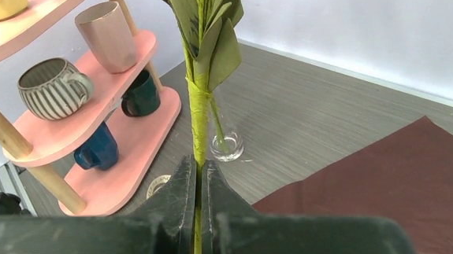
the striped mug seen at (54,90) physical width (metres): 0.10
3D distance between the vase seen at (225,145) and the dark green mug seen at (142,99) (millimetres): 232
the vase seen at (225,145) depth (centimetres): 61
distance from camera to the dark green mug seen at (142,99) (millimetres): 709
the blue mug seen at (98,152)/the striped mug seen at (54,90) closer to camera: striped mug
